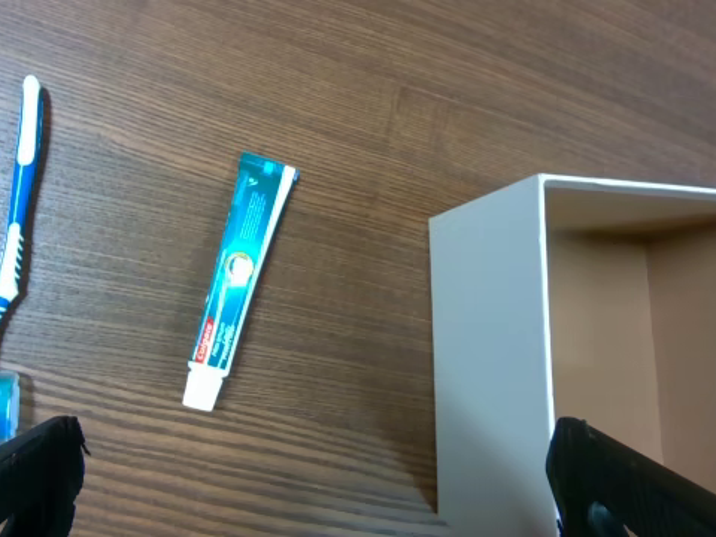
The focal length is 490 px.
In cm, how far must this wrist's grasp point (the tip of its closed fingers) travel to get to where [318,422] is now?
19.1

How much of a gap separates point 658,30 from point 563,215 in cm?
23.1

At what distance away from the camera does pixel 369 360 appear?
11.49 inches

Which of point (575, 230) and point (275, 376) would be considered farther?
point (575, 230)

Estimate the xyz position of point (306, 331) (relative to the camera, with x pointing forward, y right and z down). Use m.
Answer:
(0.280, -0.030, 0.037)

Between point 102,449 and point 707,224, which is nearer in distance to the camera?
point 102,449

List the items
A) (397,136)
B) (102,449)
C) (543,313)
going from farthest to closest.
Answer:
(397,136) > (102,449) > (543,313)

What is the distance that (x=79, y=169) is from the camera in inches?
9.71

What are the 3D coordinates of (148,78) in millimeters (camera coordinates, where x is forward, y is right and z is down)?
(265, -119, -108)

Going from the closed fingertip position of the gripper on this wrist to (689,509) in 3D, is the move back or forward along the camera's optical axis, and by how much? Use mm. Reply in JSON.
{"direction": "back", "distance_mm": 31}

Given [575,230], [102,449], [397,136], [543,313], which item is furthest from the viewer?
[575,230]

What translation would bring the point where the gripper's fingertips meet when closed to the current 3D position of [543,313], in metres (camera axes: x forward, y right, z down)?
(0.117, 0.087, -0.015)

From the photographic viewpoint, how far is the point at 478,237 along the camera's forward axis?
25.8 cm

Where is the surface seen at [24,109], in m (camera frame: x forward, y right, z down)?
(0.232, -0.170, -0.081)

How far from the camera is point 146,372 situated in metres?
0.25

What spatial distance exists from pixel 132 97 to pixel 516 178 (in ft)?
0.83

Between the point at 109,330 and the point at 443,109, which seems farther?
the point at 443,109

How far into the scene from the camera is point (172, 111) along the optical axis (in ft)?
0.88

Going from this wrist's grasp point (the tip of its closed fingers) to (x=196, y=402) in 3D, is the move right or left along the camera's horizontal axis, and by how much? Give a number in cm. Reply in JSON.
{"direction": "left", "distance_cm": 7.3}

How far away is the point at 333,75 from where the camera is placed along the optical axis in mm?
306

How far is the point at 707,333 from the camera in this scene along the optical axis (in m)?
0.33

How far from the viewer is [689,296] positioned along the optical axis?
34.3 cm

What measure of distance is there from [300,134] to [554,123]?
192mm

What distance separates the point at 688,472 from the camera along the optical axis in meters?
0.33

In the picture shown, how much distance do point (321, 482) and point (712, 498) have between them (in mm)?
236

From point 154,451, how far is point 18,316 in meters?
0.10

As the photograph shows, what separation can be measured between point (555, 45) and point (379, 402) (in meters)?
0.29
